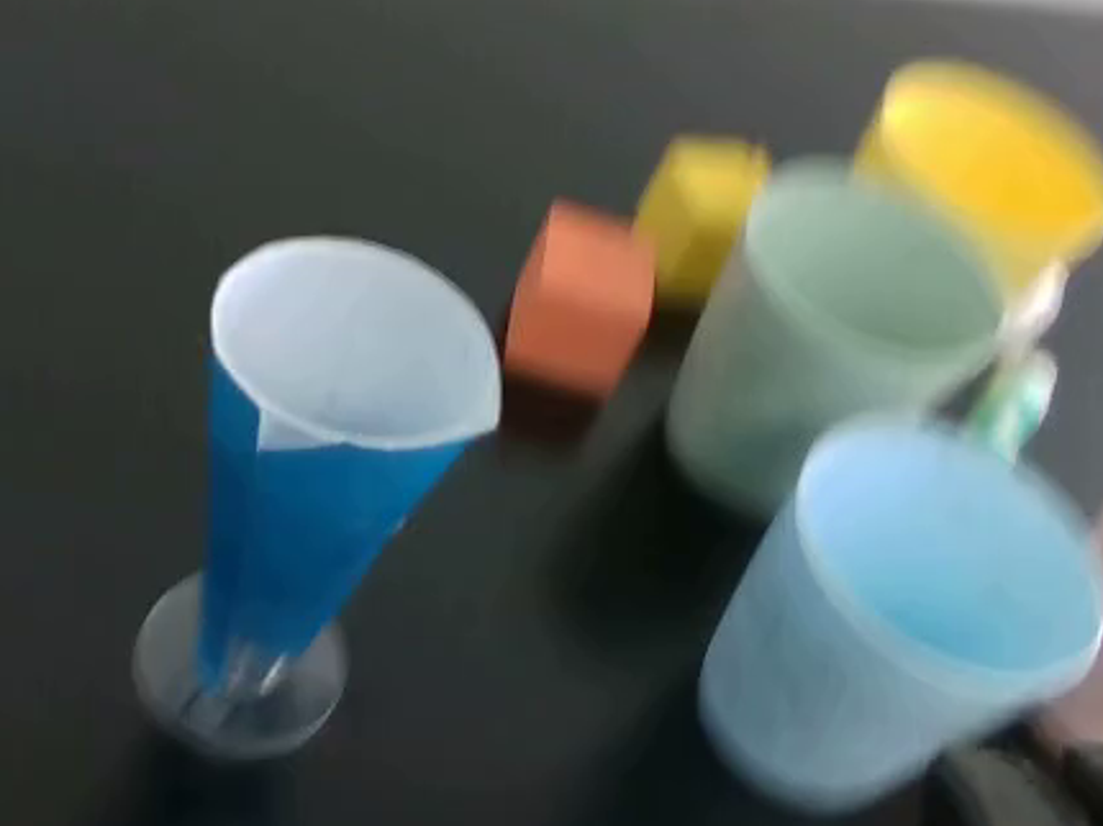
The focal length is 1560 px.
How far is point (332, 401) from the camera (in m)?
0.274
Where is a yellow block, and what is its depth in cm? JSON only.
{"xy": [696, 196], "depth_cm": 50.8}
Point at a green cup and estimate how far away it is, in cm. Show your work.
Pixel: (858, 303)
Edges: (761, 514), (911, 199)
Size in the image = √((911 − 761)² + (514 − 199)²) = 349 px
Actual size ≈ 10.1 cm
Distance from the camera = focal length × actual size / size in the image = 1560 × 10.1 / 349 = 45.1 cm
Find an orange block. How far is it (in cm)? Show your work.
Pixel: (583, 298)
Edges: (519, 281), (646, 320)
Size in the image = √((646 − 519)² + (320 − 281)²) = 133 px
Actual size ≈ 4.0 cm
Distance from the camera = focal length × actual size / size in the image = 1560 × 4.0 / 133 = 46.9 cm
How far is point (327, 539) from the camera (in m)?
0.301
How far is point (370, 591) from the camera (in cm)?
40.8
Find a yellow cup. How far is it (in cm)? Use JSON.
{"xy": [976, 142], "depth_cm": 50.4}
